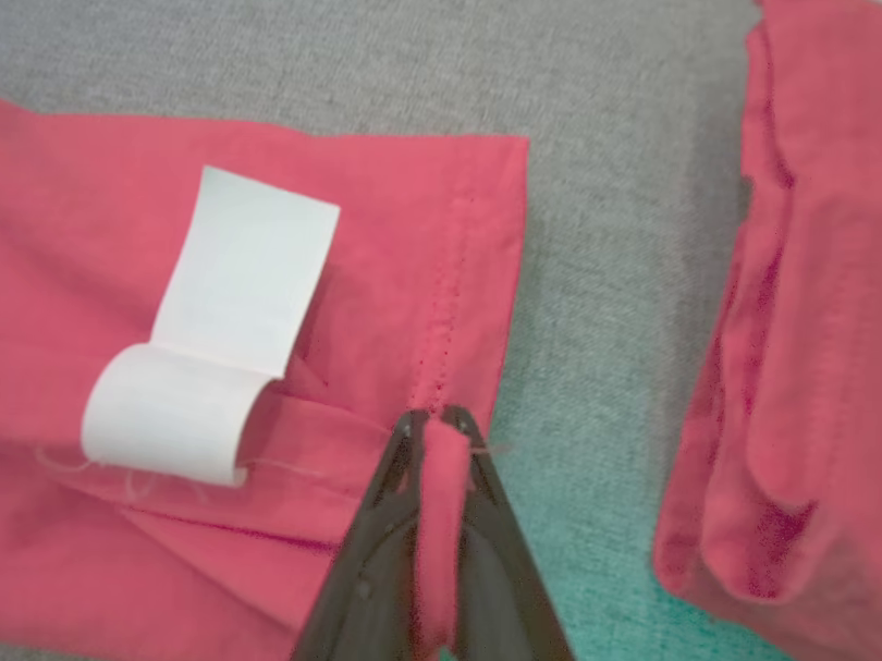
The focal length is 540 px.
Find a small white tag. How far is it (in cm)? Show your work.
Pixel: (178, 387)
Edges: (154, 471), (265, 184)
Size in the image = sqrt((265 - 154)**2 + (471 - 184)**2) = 308 px
Real size ~ 5.6 cm
Distance from the camera = focal length * real size / size in the image = 540 * 5.6 / 308 = 9.8 cm
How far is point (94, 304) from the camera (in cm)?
11.5
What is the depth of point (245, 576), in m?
0.101
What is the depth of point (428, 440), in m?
0.085
